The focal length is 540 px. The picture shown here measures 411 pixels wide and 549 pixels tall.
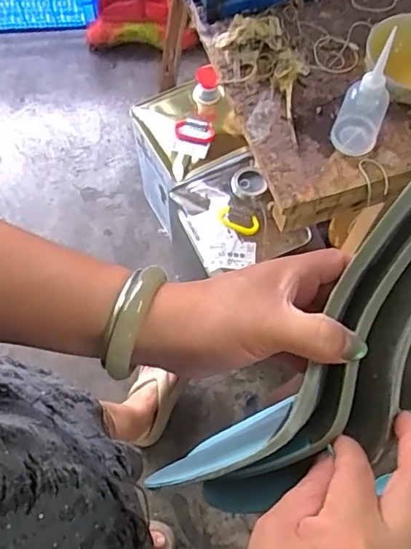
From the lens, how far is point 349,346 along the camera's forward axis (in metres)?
0.280

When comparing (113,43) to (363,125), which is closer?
(363,125)

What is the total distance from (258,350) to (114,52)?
5.718 ft

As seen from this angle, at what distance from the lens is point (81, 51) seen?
1.786 m

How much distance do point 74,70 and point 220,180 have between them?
0.869 m

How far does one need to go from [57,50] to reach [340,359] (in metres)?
1.778

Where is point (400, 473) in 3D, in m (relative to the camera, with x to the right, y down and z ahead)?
(0.092, 0.094, 0.252)

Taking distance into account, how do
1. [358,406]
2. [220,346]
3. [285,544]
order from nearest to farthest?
[285,544] → [220,346] → [358,406]

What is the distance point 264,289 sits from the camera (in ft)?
0.966

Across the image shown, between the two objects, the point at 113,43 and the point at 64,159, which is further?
the point at 113,43

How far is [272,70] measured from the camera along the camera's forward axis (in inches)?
33.79

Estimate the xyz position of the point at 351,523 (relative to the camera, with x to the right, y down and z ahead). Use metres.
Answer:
(0.062, 0.106, 0.227)

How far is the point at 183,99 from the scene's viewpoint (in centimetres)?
130.3

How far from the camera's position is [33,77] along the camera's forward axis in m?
1.765

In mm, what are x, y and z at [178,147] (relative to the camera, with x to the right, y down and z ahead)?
(-61, -287, 1237)

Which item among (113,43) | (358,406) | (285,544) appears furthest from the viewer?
(113,43)

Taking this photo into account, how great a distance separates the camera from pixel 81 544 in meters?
0.268

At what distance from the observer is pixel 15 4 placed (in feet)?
5.814

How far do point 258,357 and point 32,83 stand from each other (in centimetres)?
172.4

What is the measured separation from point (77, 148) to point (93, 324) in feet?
4.736

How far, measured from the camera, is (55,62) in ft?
5.829

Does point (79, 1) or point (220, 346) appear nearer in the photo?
point (220, 346)

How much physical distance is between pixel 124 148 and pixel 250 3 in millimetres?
829
